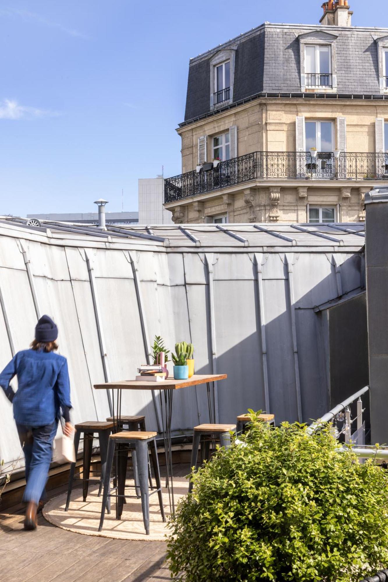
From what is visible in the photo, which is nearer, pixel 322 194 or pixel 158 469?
pixel 158 469

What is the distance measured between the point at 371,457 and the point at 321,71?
2267 centimetres

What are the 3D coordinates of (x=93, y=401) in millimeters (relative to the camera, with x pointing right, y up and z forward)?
(-1261, -1380, 8680)

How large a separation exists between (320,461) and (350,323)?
688cm

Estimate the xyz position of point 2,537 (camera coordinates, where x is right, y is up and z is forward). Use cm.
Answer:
(-169, -218, 611)

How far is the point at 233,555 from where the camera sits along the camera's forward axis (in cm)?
329

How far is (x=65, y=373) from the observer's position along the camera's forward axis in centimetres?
641

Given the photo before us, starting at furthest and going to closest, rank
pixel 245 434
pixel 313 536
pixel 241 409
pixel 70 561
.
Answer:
pixel 241 409, pixel 70 561, pixel 245 434, pixel 313 536

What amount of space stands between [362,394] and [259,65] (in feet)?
59.3

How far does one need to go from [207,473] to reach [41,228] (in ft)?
19.6

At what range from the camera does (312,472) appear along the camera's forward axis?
11.3 ft

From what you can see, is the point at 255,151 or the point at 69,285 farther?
the point at 255,151

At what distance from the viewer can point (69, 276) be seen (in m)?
8.80

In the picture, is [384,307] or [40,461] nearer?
[40,461]

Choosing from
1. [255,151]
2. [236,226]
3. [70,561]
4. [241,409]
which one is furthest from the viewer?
[255,151]

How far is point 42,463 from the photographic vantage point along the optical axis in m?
6.28

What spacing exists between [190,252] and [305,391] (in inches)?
107

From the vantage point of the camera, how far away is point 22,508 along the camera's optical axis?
23.5 ft

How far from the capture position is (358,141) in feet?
78.1

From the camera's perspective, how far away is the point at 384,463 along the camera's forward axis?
5.90 meters

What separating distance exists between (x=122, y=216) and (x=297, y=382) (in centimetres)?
4442

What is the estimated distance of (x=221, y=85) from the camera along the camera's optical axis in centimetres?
2577

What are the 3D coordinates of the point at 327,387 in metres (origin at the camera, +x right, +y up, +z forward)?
(2.00, -1.45, 10.45)
